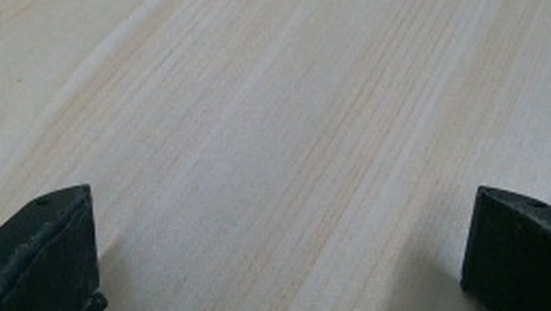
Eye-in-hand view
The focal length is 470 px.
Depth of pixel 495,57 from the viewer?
Depth: 0.142 m.
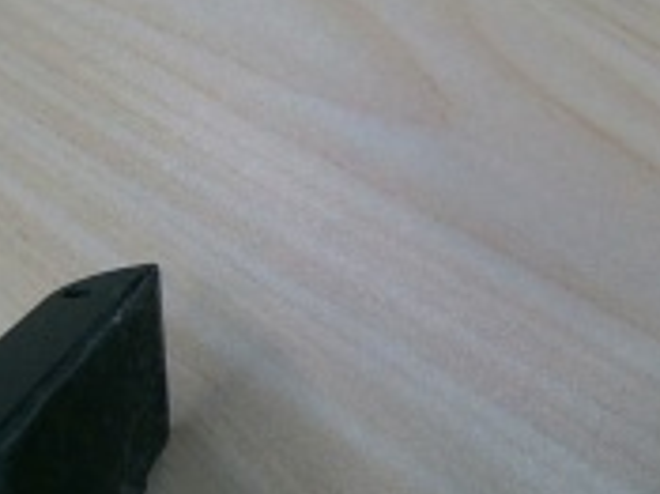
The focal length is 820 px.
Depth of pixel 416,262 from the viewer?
Depth: 0.116 m.
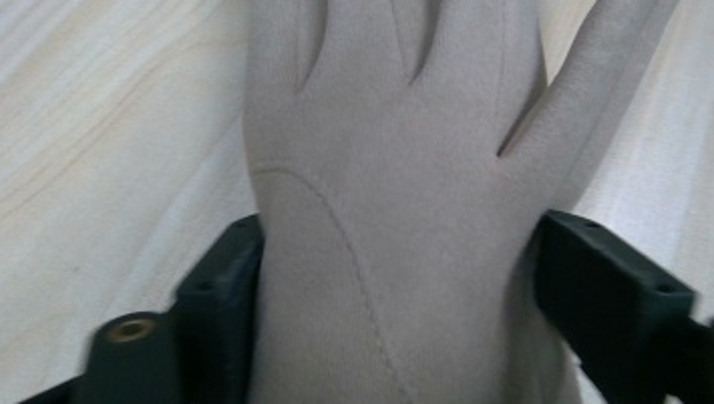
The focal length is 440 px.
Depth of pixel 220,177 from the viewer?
Depth: 0.118 m.
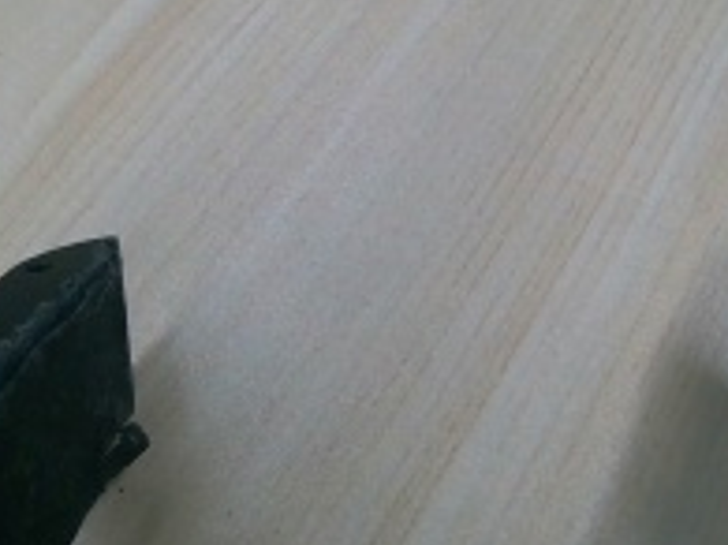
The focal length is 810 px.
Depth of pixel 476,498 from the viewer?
Depth: 0.100 m.
